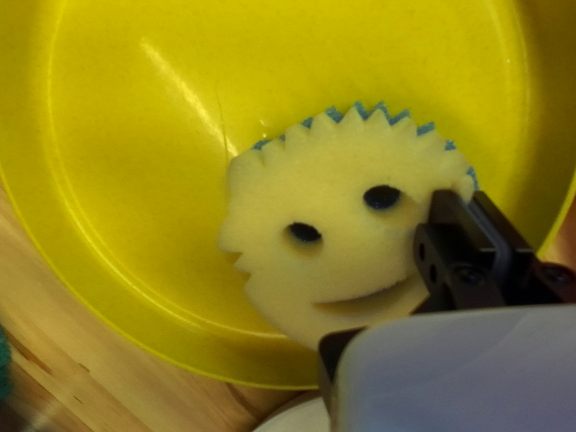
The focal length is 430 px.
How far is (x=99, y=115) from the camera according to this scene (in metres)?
0.21

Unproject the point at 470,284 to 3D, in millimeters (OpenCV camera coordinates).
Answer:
(47, 18, 109)

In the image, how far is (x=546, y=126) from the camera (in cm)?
17.3

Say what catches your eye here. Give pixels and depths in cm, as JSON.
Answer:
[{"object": "yellow plate", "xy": [135, 160], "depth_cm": 21.1}, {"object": "yellow smiley sponge", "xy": [327, 249], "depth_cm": 16.6}]

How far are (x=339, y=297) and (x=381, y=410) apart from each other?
109mm

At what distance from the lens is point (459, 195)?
0.477 ft

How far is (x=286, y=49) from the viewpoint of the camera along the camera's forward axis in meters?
0.18

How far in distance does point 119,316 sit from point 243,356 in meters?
0.07

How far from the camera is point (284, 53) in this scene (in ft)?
0.61

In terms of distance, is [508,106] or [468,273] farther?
[508,106]

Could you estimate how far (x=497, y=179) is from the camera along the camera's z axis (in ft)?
0.61

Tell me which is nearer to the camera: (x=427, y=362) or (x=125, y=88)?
(x=427, y=362)

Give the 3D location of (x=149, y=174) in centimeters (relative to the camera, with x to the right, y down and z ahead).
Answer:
(-6.9, -2.1, 21.3)

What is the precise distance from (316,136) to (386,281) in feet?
0.21

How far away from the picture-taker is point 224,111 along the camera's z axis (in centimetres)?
19.7

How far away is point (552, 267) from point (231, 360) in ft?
0.53

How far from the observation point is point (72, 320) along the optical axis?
0.831 feet

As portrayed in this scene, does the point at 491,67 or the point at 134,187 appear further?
the point at 134,187
